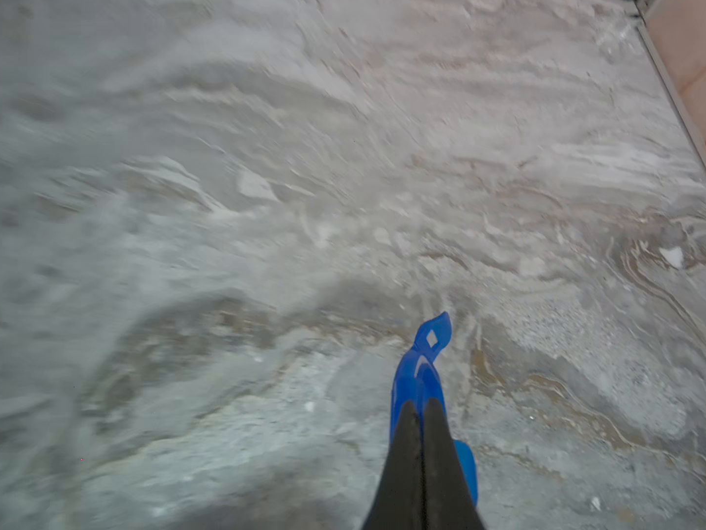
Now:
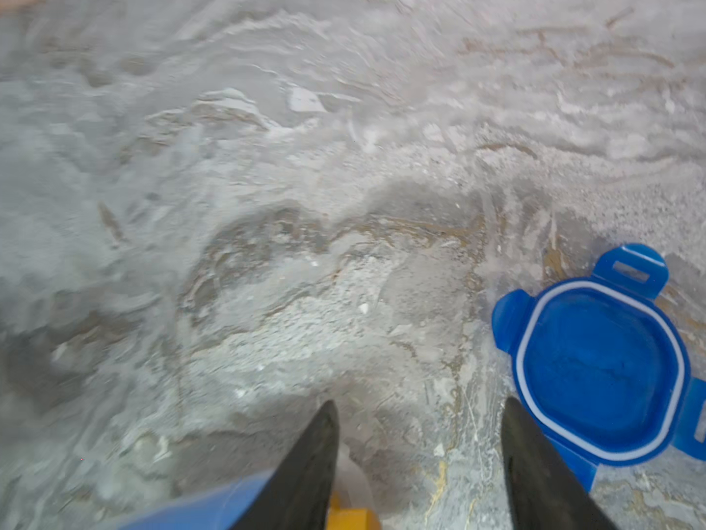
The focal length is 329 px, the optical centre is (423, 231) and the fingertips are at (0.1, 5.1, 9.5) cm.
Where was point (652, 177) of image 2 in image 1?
[548, 293]
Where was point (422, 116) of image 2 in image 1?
[372, 219]
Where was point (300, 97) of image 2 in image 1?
[251, 182]
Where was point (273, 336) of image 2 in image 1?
[205, 440]
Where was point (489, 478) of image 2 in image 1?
out of view
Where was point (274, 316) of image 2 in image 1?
[208, 418]
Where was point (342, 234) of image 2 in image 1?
[290, 329]
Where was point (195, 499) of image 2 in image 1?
out of view
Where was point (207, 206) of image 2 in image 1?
[128, 288]
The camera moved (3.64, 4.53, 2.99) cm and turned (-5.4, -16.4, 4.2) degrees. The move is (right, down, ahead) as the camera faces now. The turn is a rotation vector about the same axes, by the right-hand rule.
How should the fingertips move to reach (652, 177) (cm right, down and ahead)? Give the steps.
Same point in image 1: (548, 293)
Lens distortion: small, but non-square pixels can throw off triangulation
Estimated depth ≈ 20.6 cm
Right of the camera ≈ 14.4 cm
Down from the camera ≈ -3.2 cm
From the fingertips = (right, down, depth) - fingertips = (14.4, -3.2, 20.6) - (0.1, 5.1, 9.5) = (14.3, -8.3, 11.1) cm
Between the fingers? no
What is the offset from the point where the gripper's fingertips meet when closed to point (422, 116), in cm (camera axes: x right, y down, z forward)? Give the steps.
Same point in image 1: (372, 219)
Lens distortion: small, but non-square pixels can throw off triangulation
Estimated depth ≈ 24.8 cm
Right of the camera ≈ -0.1 cm
Down from the camera ≈ -8.1 cm
From the fingertips = (right, down, depth) - fingertips = (-0.1, -8.1, 24.8) - (0.1, 5.1, 9.5) = (-0.2, -13.2, 15.3) cm
Between the fingers? no
